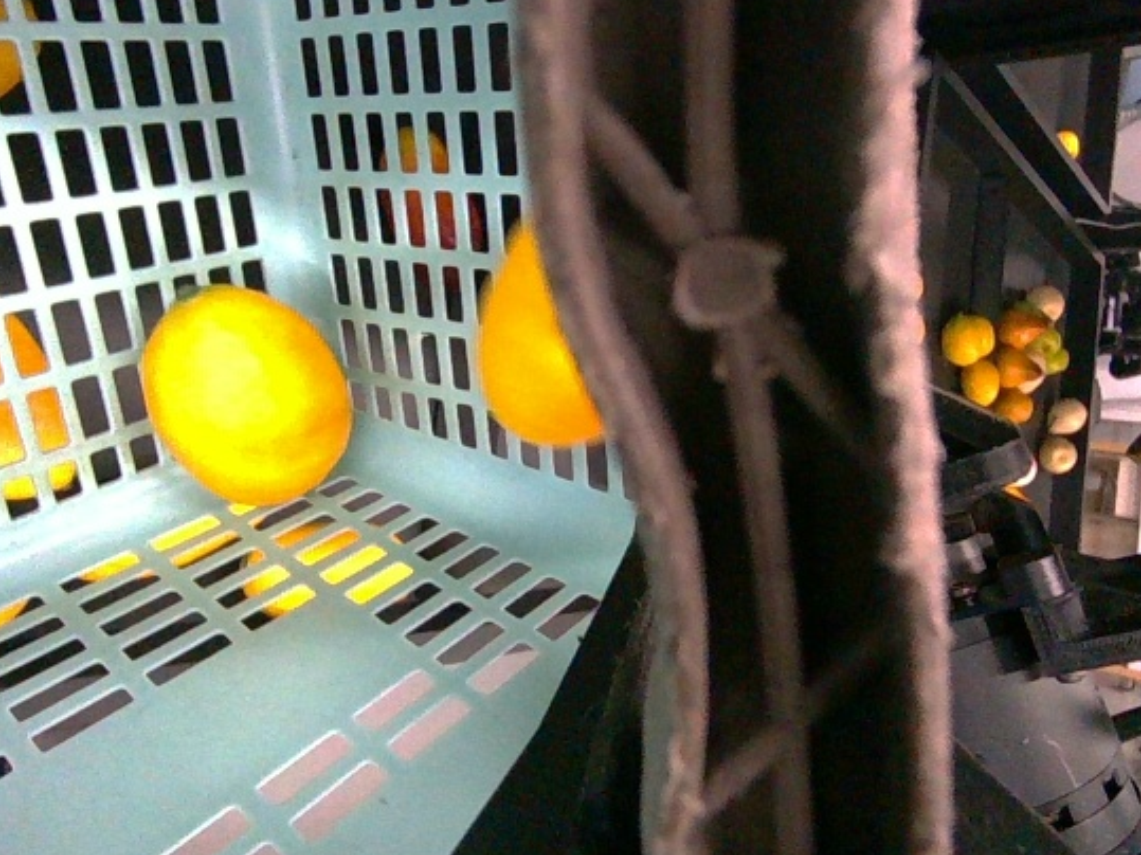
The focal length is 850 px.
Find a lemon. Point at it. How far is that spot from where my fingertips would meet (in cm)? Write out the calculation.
Where the fingertips would meet: at (692, 543), depth ≈ 10.2 cm
Lemon: at (248, 392), depth ≈ 29.0 cm
Forward = object depth - fingertip depth = 29.0 - 10.2 = 18.8 cm
Right of the fingertips ≈ -13.6 cm
Down from the fingertips ≈ -1.2 cm
Straight-line distance = √(forward² + right² + down²) = √(18.8² + (-13.6)² + (-1.2)²) = 23.2 cm
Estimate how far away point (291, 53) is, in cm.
30.3
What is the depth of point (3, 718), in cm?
23.2
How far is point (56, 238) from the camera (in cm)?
27.8
